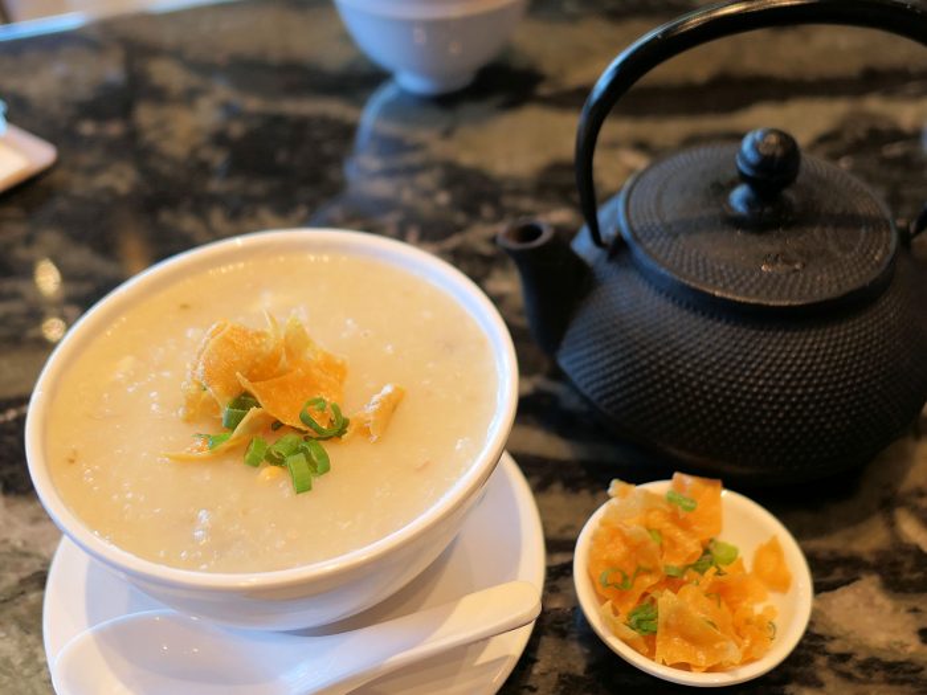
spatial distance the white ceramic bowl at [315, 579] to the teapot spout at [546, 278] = 16.0 cm
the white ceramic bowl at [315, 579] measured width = 13.1 cm
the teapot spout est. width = 2.4 cm
